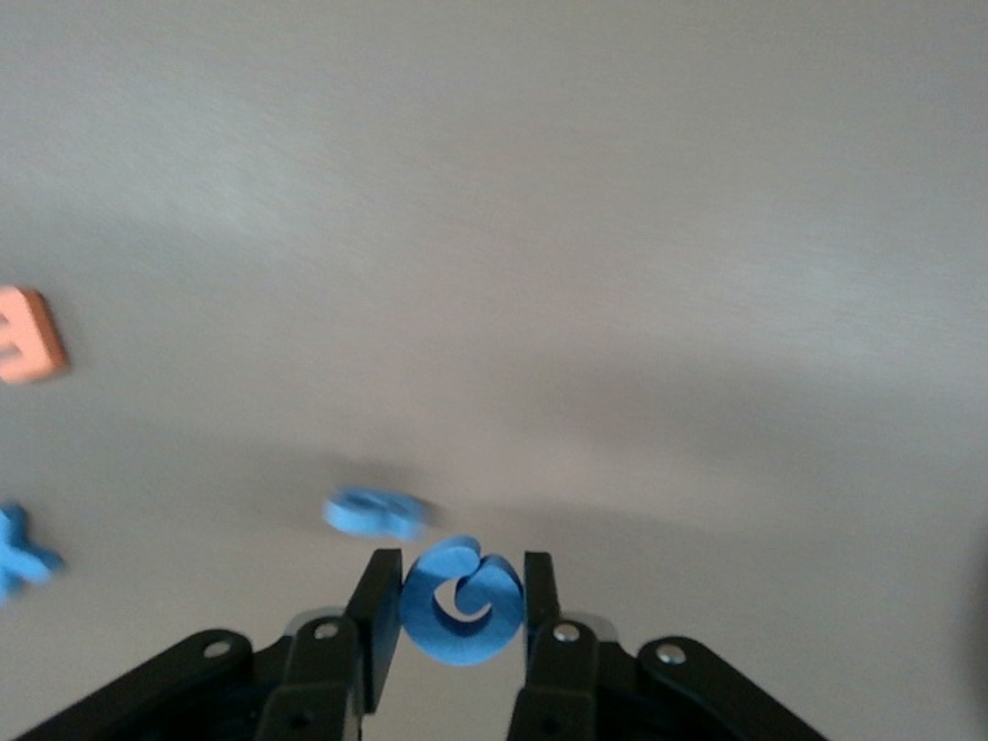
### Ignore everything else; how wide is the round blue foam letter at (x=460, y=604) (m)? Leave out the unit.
0.031

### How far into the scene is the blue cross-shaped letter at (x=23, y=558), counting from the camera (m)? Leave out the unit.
0.222

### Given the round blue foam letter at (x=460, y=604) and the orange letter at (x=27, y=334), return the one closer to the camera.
round blue foam letter

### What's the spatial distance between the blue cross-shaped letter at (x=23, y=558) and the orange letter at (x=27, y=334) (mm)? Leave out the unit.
85

